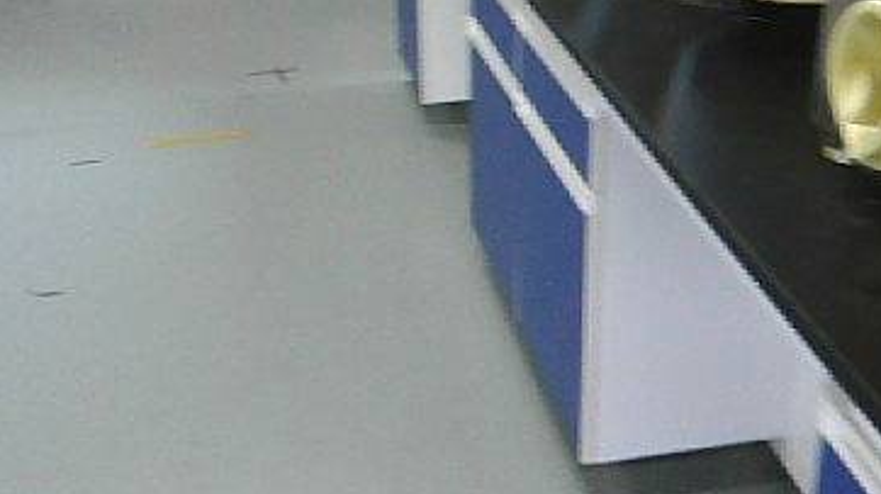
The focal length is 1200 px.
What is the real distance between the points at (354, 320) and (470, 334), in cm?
24.3
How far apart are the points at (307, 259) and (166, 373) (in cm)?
45.3
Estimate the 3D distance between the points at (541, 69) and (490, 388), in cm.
63.2
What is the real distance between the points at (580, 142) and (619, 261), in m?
0.204
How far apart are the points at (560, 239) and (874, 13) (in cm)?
77.9
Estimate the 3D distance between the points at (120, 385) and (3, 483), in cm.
28.9
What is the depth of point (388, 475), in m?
1.975
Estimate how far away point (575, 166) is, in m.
1.664
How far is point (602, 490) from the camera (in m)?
1.955
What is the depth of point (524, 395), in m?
2.090
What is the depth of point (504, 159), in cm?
204.7
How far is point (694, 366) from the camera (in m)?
1.838
